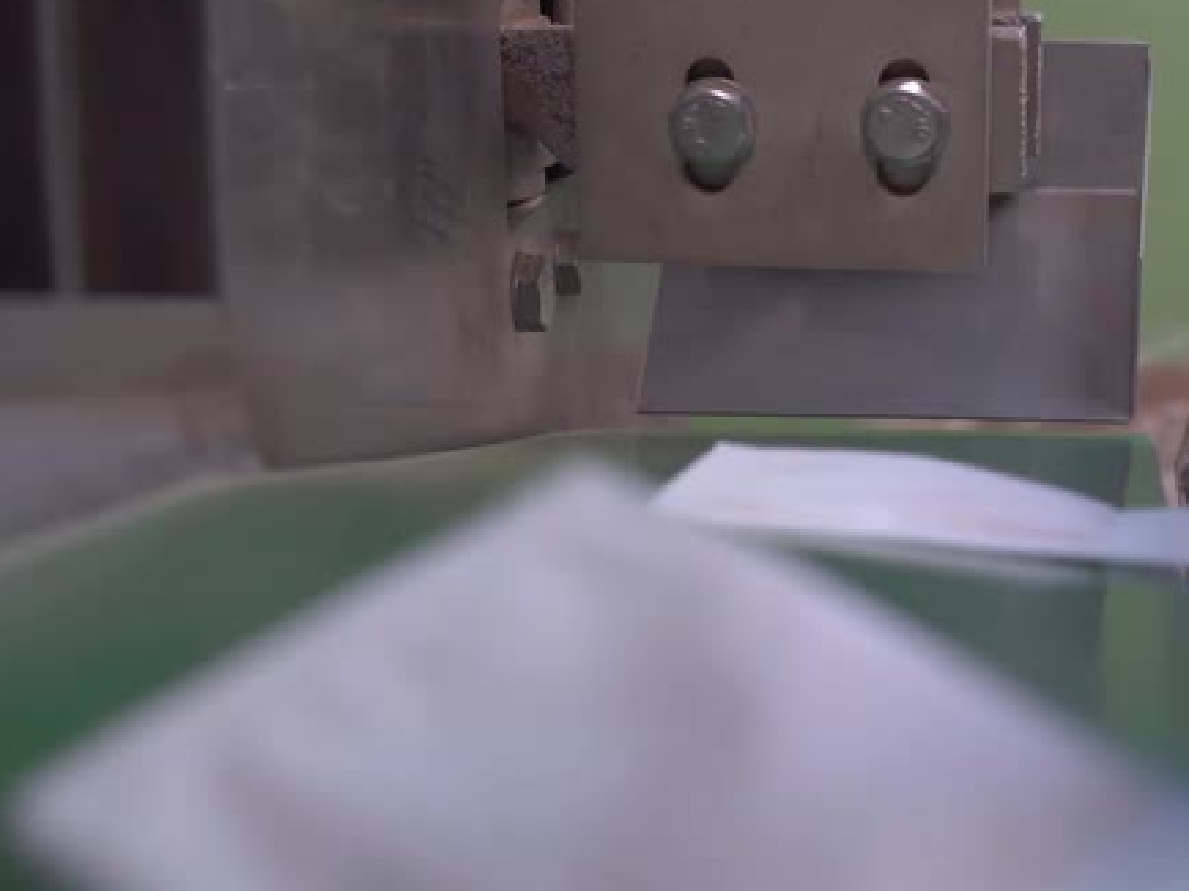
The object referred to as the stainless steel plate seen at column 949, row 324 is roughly 7 cm long.
